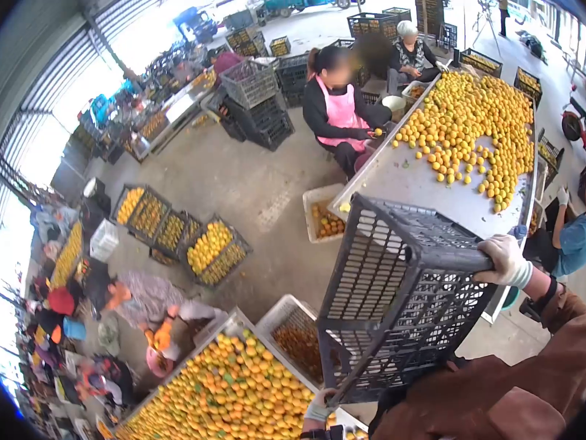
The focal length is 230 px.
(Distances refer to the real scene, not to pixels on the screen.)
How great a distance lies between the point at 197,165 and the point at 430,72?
2598 millimetres

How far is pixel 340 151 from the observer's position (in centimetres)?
125.0

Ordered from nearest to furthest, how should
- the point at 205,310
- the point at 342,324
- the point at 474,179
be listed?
the point at 342,324 < the point at 474,179 < the point at 205,310

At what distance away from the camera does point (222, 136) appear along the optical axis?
2.293 m

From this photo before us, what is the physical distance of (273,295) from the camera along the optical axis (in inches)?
55.08

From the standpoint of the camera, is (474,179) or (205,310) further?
(205,310)

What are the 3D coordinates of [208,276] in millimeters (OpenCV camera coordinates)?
(-593, 397, 1465)

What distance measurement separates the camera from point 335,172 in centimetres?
174.3

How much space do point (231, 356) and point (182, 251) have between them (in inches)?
37.64

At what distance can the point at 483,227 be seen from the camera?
84.8cm

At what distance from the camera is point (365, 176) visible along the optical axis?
120.2 cm

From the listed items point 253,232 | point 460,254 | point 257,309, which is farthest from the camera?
point 253,232

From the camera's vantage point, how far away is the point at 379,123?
123.4cm

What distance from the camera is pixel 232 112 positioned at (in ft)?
6.645

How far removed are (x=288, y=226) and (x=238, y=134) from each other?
1.201 metres

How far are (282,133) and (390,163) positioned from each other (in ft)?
3.731

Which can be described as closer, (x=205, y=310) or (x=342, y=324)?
(x=342, y=324)

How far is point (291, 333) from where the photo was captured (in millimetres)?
1271

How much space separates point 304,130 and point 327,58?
1078 mm

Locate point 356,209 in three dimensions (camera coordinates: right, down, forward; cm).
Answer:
(16.8, -2.7, 57.7)

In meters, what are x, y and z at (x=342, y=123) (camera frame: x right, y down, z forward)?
(0.306, -0.601, 1.286)

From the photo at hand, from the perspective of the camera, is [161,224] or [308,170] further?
[308,170]

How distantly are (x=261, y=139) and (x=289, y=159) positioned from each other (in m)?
0.326
